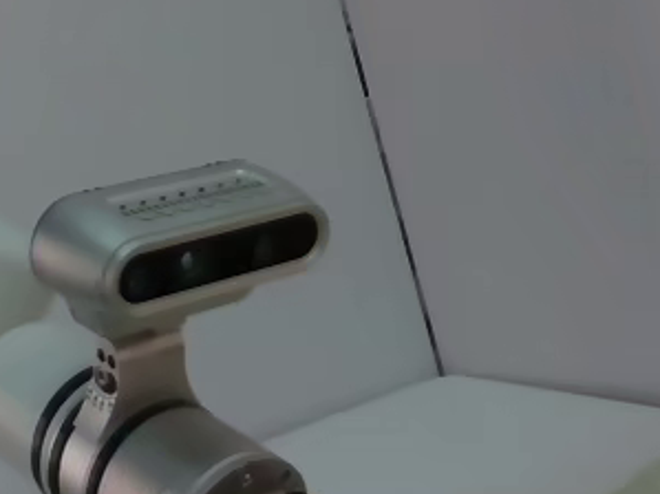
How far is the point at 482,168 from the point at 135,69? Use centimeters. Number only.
26.6
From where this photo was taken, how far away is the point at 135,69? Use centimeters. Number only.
99.1
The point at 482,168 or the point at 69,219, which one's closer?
point at 69,219
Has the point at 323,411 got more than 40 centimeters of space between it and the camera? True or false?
True.
